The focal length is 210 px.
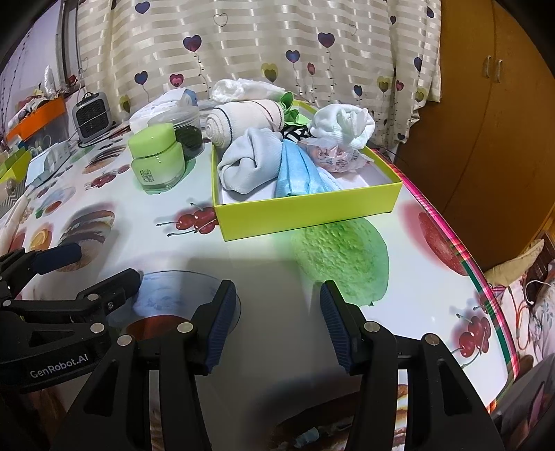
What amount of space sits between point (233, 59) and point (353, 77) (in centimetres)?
44.4

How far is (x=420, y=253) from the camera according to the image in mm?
142

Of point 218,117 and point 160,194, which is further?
point 160,194

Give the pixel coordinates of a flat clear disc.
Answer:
[173,298]

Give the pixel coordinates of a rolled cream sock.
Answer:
(243, 120)

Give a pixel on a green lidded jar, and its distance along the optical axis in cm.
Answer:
[156, 156], 17.3 cm

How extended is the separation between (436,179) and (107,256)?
105.8cm

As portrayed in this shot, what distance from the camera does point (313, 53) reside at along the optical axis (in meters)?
0.54

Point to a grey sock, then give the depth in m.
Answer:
(250, 160), 0.163 m

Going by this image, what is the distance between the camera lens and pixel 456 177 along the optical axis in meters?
0.61

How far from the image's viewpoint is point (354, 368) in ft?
0.20

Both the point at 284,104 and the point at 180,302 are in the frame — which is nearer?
the point at 180,302

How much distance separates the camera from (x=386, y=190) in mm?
150

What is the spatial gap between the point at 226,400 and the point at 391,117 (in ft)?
3.48

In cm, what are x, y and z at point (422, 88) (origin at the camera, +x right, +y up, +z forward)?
(59.2, 58.3, 55.7)

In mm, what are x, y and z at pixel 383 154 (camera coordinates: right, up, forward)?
(416, 303, 710)

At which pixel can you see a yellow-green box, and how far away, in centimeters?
(305, 212), 14.9 centimeters

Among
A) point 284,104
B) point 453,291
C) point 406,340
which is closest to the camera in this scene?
point 406,340

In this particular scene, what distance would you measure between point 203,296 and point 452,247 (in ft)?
0.69

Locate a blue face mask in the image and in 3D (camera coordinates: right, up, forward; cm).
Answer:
[298, 170], at (1.7, 4.6, 15.2)

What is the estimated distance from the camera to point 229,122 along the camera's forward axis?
17.0 cm

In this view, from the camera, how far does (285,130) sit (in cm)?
23.5

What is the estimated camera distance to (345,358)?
0.228 feet
